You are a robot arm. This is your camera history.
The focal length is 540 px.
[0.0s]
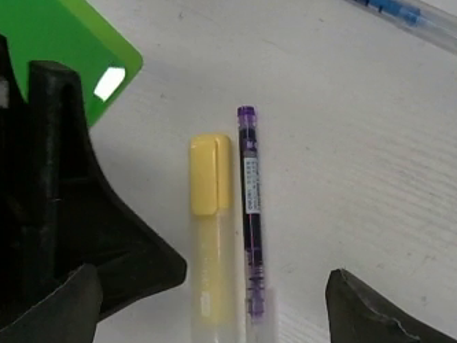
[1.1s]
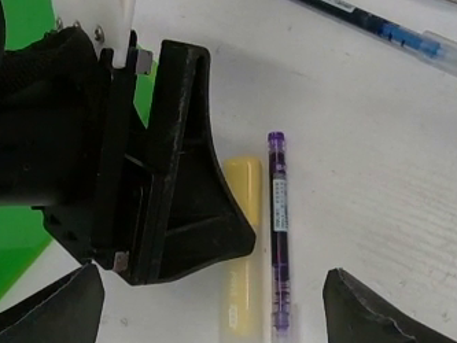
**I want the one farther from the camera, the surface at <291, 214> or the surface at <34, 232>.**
surface at <34, 232>

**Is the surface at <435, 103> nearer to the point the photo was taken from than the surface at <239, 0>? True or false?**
true

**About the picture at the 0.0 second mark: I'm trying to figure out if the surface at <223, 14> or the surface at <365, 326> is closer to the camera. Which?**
surface at <365, 326>

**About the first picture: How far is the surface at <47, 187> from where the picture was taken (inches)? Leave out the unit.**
6.9

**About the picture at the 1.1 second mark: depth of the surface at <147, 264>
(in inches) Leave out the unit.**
8.7

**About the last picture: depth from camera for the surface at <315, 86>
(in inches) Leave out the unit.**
12.5

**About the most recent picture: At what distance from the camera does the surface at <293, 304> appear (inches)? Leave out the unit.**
11.4

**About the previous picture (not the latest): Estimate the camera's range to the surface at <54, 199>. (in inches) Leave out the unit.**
7.0

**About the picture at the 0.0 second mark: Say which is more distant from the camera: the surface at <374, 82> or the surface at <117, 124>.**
surface at <117, 124>

